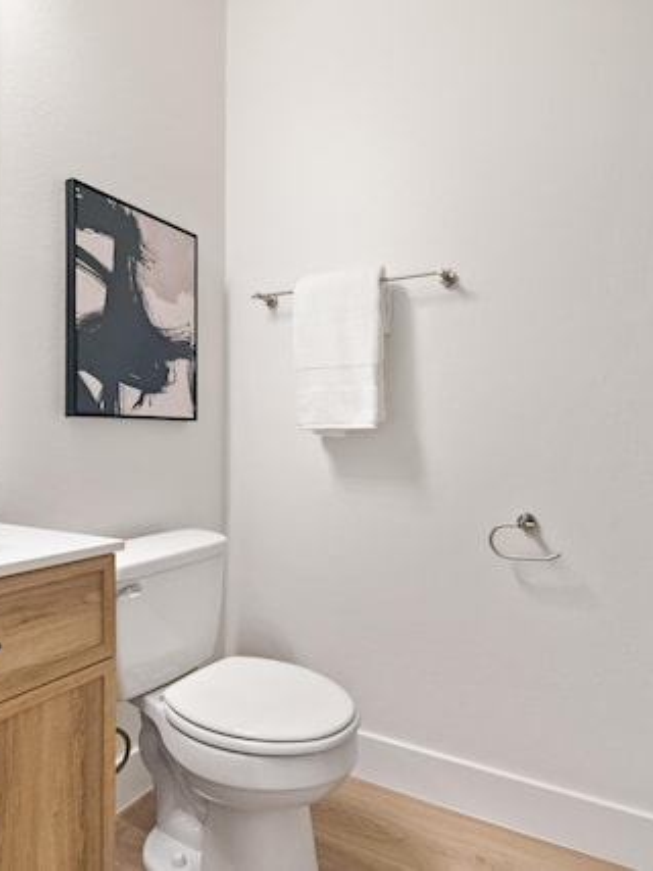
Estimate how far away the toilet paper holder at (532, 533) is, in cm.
150.4
